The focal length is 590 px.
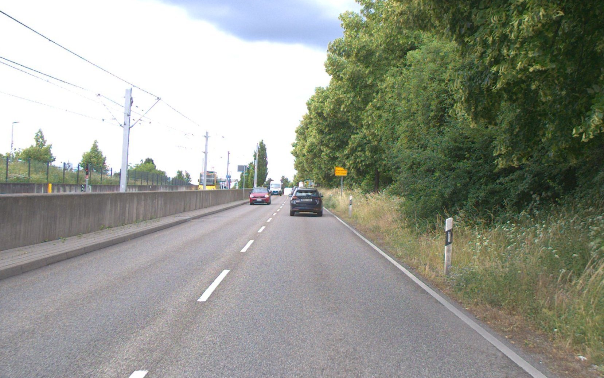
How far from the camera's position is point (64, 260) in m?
12.0

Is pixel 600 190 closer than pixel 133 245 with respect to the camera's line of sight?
Yes

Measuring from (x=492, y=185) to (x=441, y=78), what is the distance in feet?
12.3

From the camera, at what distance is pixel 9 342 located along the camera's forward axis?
5882 mm

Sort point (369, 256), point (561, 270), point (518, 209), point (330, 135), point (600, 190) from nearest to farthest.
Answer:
point (561, 270)
point (600, 190)
point (369, 256)
point (518, 209)
point (330, 135)

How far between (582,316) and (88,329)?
5.34 m

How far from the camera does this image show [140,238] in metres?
17.4

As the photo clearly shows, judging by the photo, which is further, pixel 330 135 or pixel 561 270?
pixel 330 135

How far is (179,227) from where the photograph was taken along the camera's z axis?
72.6 feet

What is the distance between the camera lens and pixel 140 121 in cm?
3539

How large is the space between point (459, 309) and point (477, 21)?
11.5ft

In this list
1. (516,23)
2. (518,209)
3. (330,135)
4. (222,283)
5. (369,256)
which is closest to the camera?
(516,23)

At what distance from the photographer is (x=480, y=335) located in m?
6.31

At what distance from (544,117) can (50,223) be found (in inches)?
422

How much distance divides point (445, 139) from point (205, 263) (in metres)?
7.75

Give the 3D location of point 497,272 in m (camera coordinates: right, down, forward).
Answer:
(2.80, 1.14, 8.36)

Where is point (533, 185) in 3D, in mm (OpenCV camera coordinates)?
(5711, -79, 14367)

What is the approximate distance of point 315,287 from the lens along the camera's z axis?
30.4ft

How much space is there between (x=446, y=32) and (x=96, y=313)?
5.89 meters

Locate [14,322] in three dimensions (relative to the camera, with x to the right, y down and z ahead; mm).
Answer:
(-3268, 1447, 6765)

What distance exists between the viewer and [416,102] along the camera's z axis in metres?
17.5

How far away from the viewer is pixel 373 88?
22.4 meters

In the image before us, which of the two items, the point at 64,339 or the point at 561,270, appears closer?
the point at 64,339
